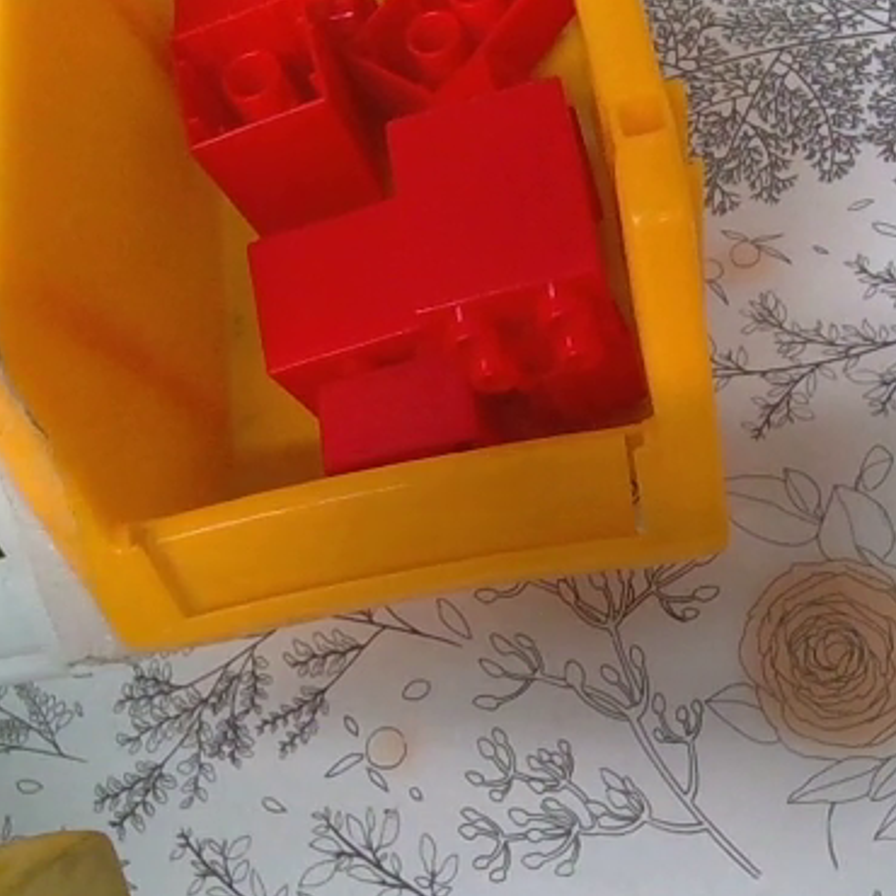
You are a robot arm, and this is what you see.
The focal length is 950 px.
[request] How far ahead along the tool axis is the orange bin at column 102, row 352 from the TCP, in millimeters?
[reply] 107mm or so.
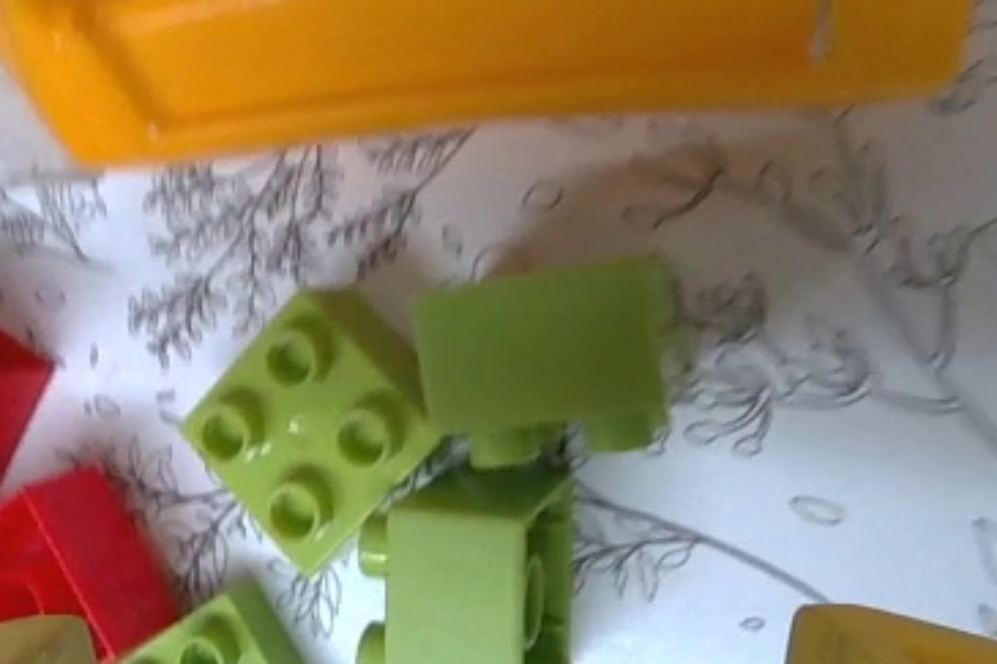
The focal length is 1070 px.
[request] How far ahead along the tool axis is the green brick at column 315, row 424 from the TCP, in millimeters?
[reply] 64mm or so.
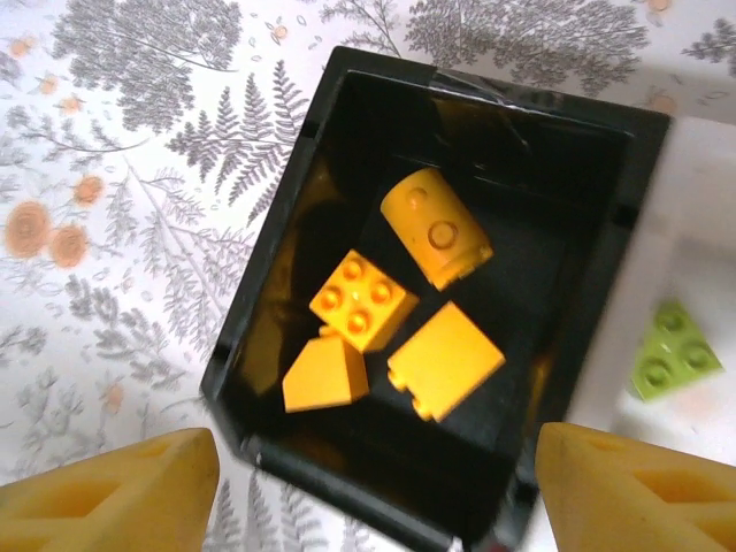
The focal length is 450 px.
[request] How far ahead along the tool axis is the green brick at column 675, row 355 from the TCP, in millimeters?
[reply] 75mm or so.
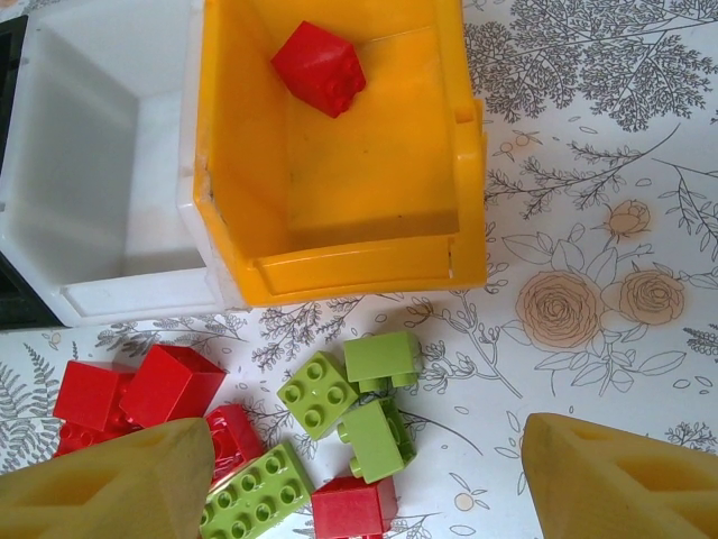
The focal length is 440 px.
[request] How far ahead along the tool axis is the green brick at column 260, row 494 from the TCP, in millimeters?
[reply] 84mm or so.
